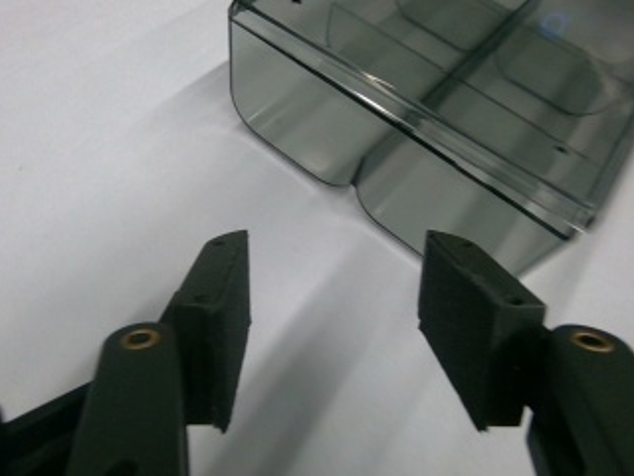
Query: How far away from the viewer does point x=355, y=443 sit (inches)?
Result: 4.9 inches
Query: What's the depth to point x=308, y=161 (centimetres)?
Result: 16.4 centimetres
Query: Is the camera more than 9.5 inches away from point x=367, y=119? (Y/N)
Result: N
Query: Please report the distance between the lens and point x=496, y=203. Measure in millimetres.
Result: 120 millimetres
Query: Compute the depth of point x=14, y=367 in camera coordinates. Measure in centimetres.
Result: 11.9 centimetres
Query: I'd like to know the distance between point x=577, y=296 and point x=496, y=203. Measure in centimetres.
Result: 7.3 centimetres
